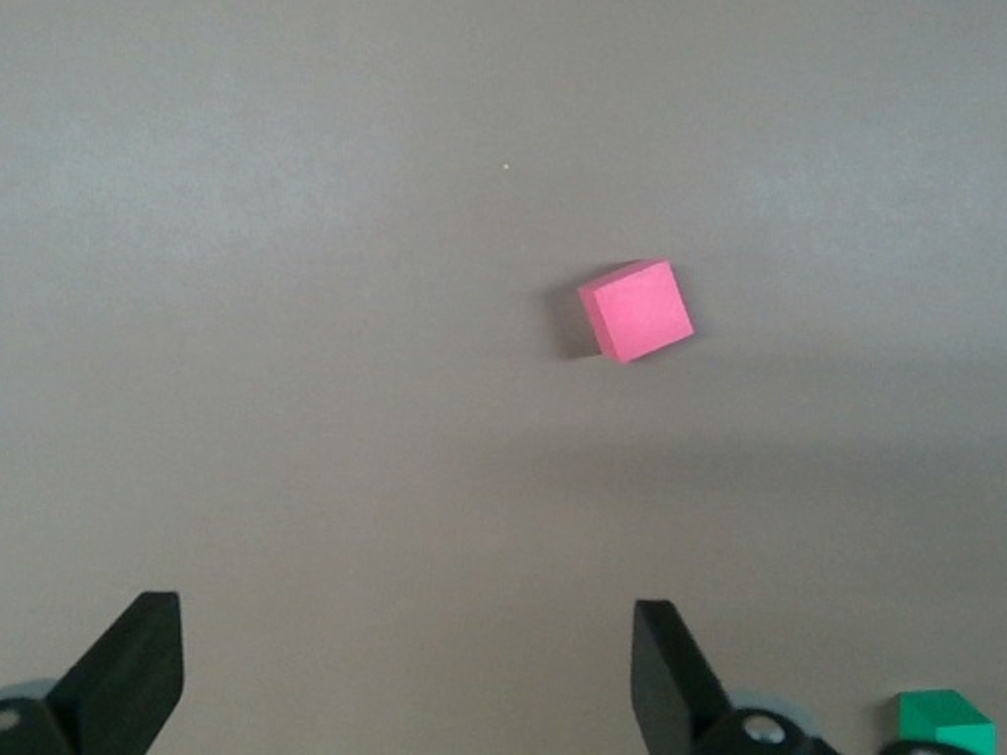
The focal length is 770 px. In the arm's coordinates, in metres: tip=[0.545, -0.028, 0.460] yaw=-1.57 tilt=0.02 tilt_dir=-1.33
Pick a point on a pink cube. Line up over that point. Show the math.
Pink cube: pixel (637, 312)
Where the gripper would land: (433, 380)
Gap right in the picture ≈ 0.152 m
Gap up in the picture ≈ 0.055 m
Picture right, in the arm's axes = (cos(yaw), sin(yaw)) = (cos(-1.57), sin(-1.57)) = (0.001, -1.000)
Picture up, in the arm's axes = (-sin(yaw), cos(yaw)) = (1.000, 0.001)
Move = gap right * picture right + gap up * picture up = 0.152 * (0.001, -1.000) + 0.055 * (1.000, 0.001) = (0.055, -0.152) m
Goal = tip + move = (0.545, -0.028) + (0.055, -0.152) = (0.600, -0.180) m
Distance to move = sqrt(0.055^2 + (-0.152)^2) = 0.162 m
Lined up to begin with (within 0.02 m)? 0.162 >= 0.02, so no
